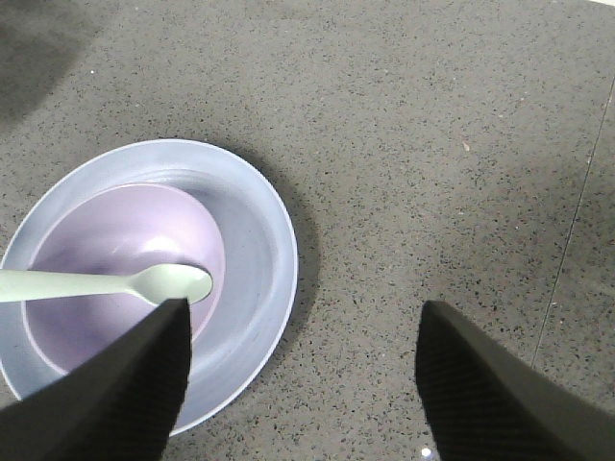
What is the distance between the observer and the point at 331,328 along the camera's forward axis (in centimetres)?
33.8

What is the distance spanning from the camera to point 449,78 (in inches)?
16.82

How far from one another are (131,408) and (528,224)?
34.0 centimetres

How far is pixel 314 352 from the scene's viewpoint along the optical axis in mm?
331

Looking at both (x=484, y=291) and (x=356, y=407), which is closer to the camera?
(x=356, y=407)

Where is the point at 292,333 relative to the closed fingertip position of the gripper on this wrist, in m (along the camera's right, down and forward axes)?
(-0.011, 0.053, 0.219)

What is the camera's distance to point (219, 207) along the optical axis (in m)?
0.38

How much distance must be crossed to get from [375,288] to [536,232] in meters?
0.13

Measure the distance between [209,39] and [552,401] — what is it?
0.48 meters

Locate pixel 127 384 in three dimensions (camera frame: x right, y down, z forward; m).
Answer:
(-0.029, 0.027, 0.079)

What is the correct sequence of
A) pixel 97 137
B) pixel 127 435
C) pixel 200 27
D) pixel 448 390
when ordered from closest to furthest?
pixel 127 435 < pixel 448 390 < pixel 97 137 < pixel 200 27

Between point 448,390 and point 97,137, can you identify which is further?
point 97,137

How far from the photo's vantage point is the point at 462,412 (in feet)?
0.30

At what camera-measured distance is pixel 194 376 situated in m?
0.32

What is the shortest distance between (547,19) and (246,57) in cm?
28.4

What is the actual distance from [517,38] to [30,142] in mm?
462

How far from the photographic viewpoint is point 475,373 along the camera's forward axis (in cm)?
8.6

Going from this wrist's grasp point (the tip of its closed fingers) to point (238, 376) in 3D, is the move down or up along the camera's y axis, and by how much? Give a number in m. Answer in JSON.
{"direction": "down", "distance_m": 0.074}

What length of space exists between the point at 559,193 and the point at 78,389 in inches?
14.68

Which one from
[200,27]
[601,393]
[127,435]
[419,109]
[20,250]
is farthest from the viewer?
[200,27]

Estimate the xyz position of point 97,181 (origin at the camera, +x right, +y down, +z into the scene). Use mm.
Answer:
(-172, -30, 391)

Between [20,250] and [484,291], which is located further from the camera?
[20,250]

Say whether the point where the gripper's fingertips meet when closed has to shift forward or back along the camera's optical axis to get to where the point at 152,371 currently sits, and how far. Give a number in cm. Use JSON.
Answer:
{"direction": "back", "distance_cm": 3.0}

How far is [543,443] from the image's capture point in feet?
0.21

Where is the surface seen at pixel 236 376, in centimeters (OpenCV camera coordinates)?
(-4.6, 10.4, 31.1)

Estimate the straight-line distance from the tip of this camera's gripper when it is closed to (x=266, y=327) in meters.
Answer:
0.21

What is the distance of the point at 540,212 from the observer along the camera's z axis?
14.24 inches
